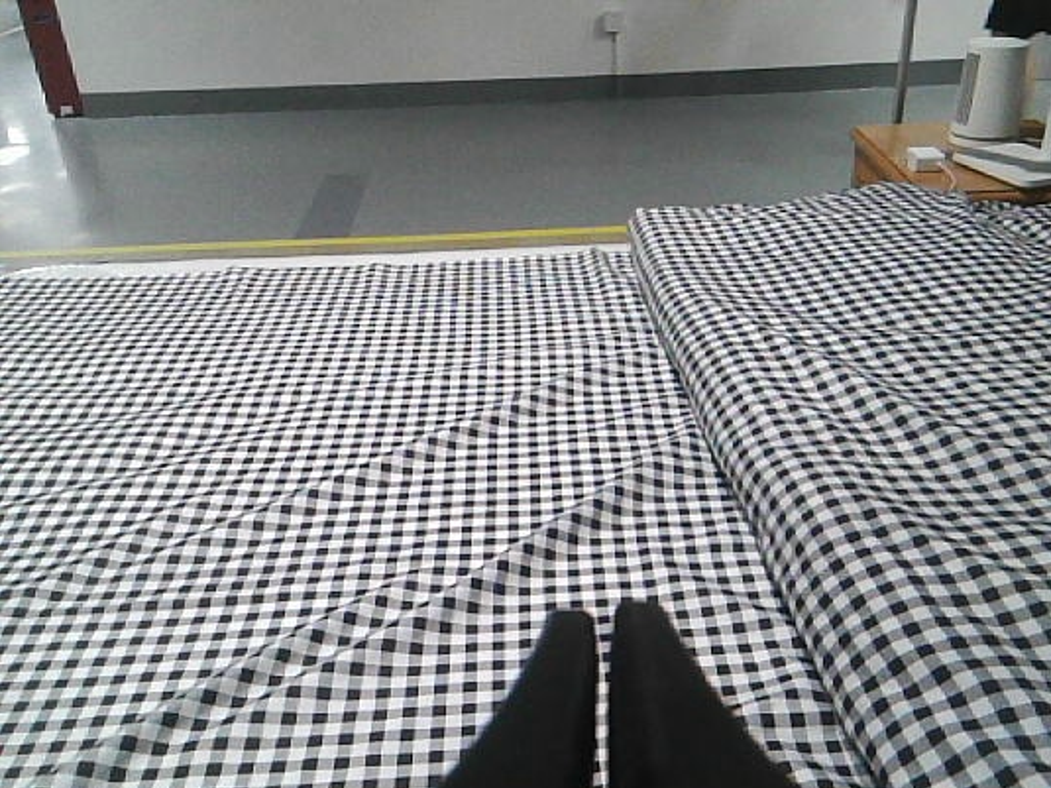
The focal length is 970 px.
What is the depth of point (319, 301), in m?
1.360
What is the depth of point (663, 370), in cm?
114.4
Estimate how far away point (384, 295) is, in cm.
137.4
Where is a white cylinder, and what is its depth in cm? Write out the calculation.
Location: (995, 67)
Endpoints: (961, 84), (1025, 93)
Apparent span = sqrt((1025 - 961)**2 + (93 - 84)**2) = 65 px
Real span ~ 12.1 cm
Distance from the camera = focal length * real span / apparent span = 970 * 12.1 / 65 = 180.6 cm
